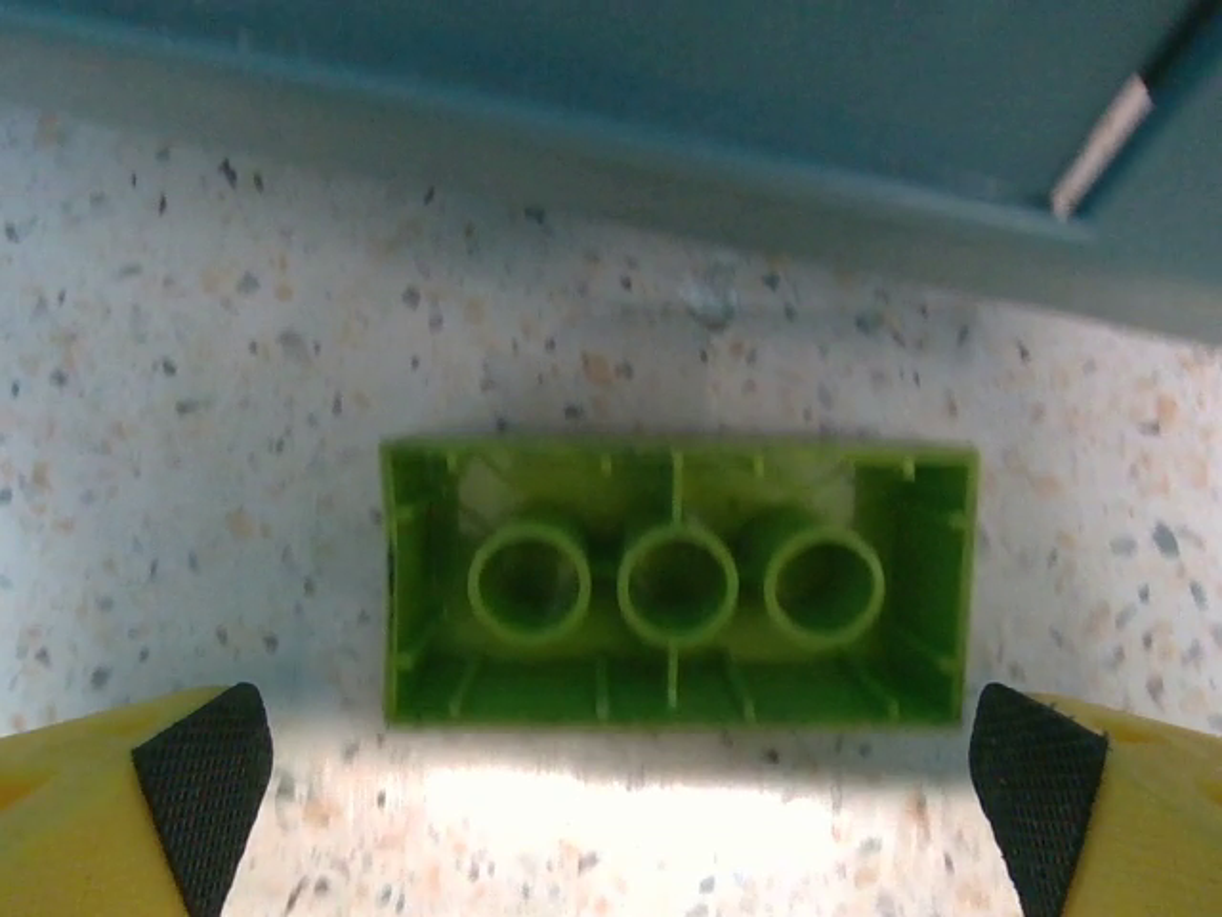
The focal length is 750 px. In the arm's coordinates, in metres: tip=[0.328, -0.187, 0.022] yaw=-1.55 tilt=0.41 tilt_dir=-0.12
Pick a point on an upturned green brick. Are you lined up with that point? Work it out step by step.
Upturned green brick: at (678, 583)
Where the gripper would land: (616, 696)
Gap right in the image ≈ 0.008 m
Gap up in the image ≈ 0.018 m
Image right, in the arm's axes = (cos(yaw), sin(yaw)) = (cos(-1.55), sin(-1.55)) = (0.021, -1.000)
Image up, in the arm's axes = (-sin(yaw), cos(yaw)) = (1.000, 0.021)
Move = gap right × image right + gap up × image up = 0.008 × (0.021, -1.000) + 0.018 × (1.000, 0.021) = (0.018, -0.008) m
New position = tip + move = (0.328, -0.187) + (0.018, -0.008) = (0.346, -0.195) m
Length of the move = √(0.018² + (-0.008)²) = 0.01970 m
Lined up (within 0.02 m)? 0.01970 < 0.02, so yes
